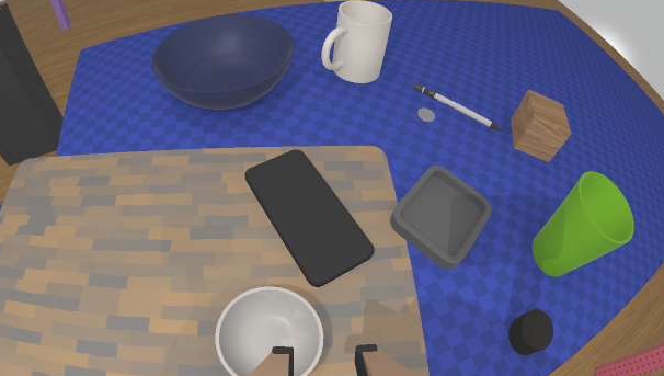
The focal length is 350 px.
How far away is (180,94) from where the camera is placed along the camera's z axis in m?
0.351

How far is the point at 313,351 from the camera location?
0.253 m

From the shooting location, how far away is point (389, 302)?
304 mm

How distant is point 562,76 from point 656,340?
172.4 cm

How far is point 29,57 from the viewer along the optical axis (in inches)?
44.28

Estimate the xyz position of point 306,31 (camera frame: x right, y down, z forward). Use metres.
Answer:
(-0.038, -0.258, 0.542)

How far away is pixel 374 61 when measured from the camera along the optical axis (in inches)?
17.67

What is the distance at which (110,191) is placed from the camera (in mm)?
330

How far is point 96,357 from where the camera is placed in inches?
9.18

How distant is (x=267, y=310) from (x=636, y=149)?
2.294 ft

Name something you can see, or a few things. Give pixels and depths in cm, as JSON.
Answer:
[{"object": "phone", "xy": [309, 217], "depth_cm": 33.4}, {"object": "coin", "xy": [426, 114], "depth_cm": 45.0}, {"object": "cap", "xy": [530, 332], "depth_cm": 27.4}, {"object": "tray", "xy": [441, 216], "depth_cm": 35.9}, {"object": "cup", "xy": [577, 230], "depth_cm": 27.3}, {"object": "bowl", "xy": [266, 329], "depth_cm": 27.3}]

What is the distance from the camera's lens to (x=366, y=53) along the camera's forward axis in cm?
43.2

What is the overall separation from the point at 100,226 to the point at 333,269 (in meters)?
0.240

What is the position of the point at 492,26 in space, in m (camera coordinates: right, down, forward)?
(0.354, -0.342, 0.656)
